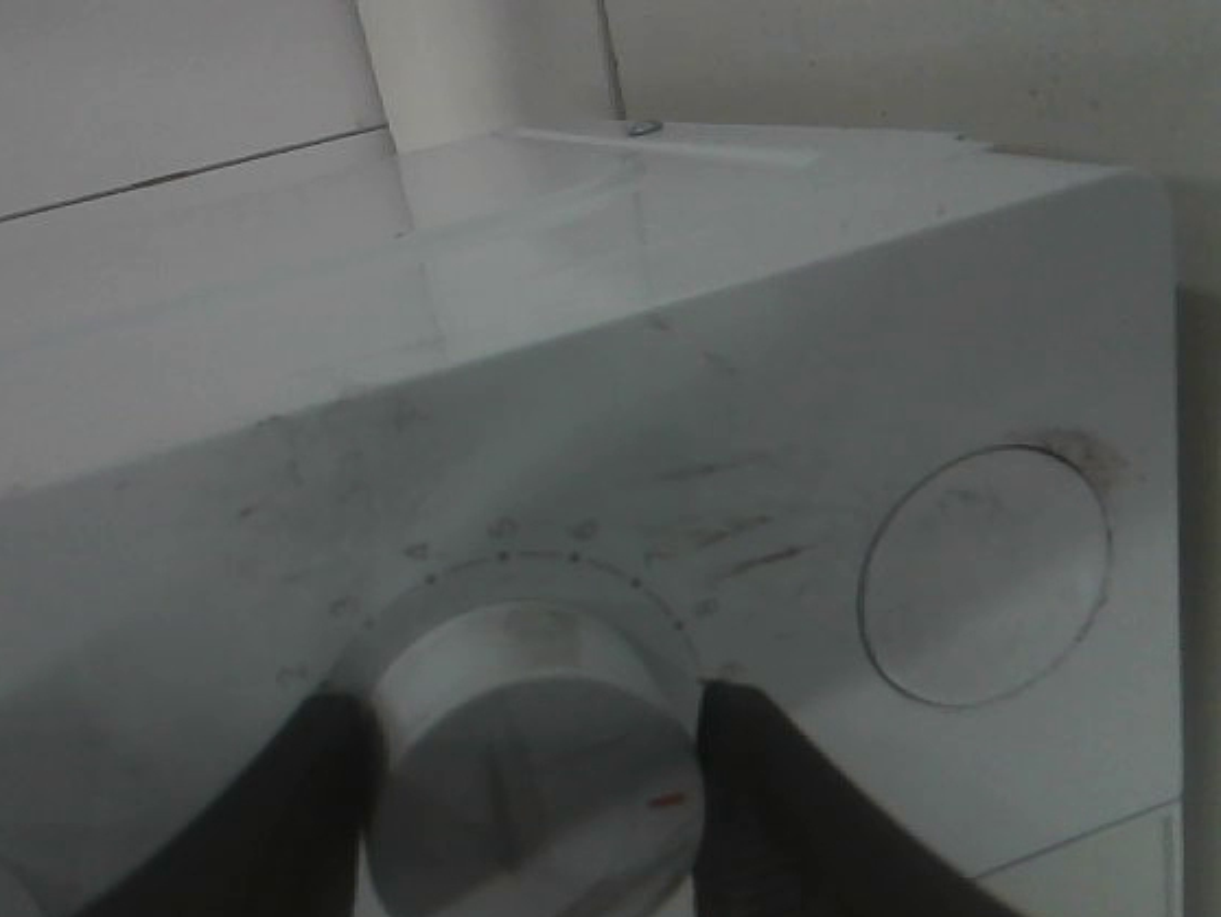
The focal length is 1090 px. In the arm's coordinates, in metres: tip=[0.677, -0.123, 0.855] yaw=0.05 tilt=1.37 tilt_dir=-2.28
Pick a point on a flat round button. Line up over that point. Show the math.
Flat round button: at (981, 574)
Spot straight below the gripper: (522, 765)
Error right in the image ≈ -0.009 m (measured in the arm's xy plane; from this camera angle, the point appears right of the landing spot)
Error up in the image ≈ -0.011 m (measured in the arm's xy plane; from this camera angle, the point appears above the landing spot)
Image right, in the arm's axes = (cos(yaw), sin(yaw)) = (cos(0.05), sin(0.05)) = (0.999, 0.050)
Image up, in the arm's axes = (-sin(yaw), cos(yaw)) = (-0.050, 0.999)
Move = error right · image right + error up · image up = -0.009 · (0.999, 0.050) + (-0.011) · (-0.050, 0.999) = (-0.008, -0.011) m
New position = tip + move = (0.677, -0.123) + (-0.008, -0.011) = (0.669, -0.134) m
Distance to move = √((-0.008)² + (-0.011)²) = 0.014 m
Lined up before moving (within 0.02 m)? 0.014 < 0.02, so yes
